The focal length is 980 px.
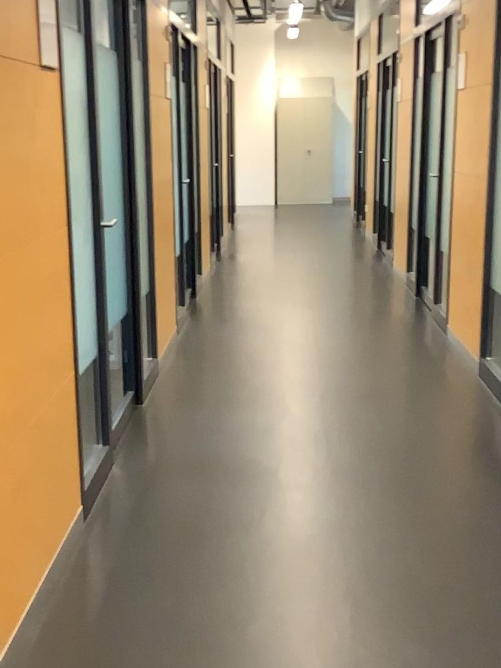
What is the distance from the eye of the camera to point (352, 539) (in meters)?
3.37

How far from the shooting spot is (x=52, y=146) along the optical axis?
2.89 m

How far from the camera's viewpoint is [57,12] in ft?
10.5

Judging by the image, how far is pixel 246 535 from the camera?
11.2ft

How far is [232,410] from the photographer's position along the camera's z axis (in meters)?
4.93

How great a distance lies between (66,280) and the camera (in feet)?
10.5

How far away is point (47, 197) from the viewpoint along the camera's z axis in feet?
9.39

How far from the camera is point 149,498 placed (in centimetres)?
380

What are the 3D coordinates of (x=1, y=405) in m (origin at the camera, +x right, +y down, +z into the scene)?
(-0.63, 0.18, 2.45)

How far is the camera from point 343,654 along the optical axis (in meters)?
2.63

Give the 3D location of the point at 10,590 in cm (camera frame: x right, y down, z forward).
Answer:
(-63, 67, 254)

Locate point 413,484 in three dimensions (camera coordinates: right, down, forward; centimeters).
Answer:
(63, 59, 389)
